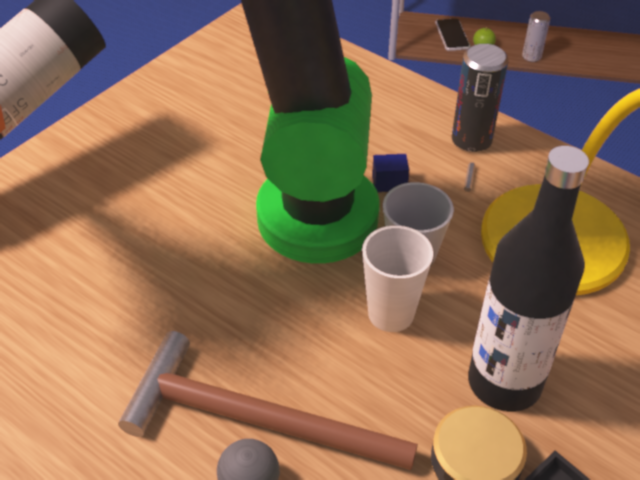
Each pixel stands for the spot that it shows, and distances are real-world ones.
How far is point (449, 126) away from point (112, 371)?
21.36 inches

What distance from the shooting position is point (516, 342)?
79.3cm

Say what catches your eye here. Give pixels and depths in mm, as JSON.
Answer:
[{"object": "can", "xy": [478, 446], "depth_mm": 810}, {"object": "bottle", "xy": [530, 292], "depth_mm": 741}]

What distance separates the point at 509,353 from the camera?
80.8cm

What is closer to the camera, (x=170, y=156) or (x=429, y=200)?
(x=429, y=200)

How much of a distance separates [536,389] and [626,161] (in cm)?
150.2

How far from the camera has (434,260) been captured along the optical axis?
1.002m

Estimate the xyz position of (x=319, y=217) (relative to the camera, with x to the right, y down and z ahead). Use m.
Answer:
(-0.001, -0.025, 0.987)

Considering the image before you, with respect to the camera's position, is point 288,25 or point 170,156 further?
point 170,156

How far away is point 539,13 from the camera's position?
2.390m

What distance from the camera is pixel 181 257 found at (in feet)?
3.310

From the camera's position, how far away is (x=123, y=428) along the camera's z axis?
84.9 cm

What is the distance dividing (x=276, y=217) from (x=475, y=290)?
0.775 ft

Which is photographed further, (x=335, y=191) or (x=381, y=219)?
(x=381, y=219)

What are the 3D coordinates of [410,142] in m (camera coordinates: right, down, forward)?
(0.117, -0.126, 1.145)

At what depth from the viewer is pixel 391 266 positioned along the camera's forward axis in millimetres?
938

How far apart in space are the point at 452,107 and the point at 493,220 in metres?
0.229

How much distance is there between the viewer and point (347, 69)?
935 mm
